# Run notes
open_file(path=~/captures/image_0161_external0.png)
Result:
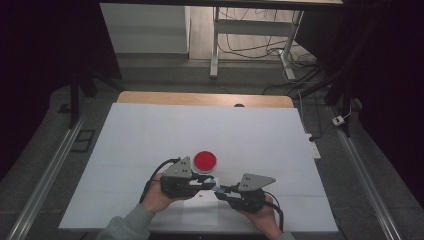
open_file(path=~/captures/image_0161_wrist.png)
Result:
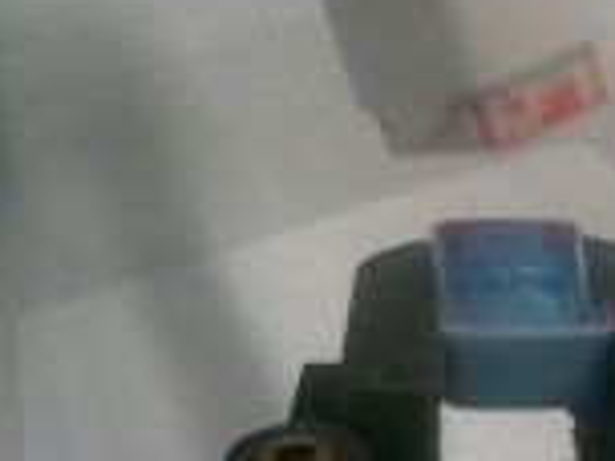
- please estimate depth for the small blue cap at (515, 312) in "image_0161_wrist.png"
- That's 8.9 cm.
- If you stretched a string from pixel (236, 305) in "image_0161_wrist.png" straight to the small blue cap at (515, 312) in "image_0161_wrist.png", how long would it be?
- roughly 11.9 cm
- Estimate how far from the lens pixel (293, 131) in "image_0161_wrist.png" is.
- Pixel (293, 131) in "image_0161_wrist.png" sits about 24.8 cm away.
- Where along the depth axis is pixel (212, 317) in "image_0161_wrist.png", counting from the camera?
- The depth is 20.0 cm.
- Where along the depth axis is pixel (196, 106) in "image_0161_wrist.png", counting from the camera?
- The camera is 26.5 cm from pixel (196, 106) in "image_0161_wrist.png".
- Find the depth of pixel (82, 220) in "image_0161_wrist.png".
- 23.5 cm.
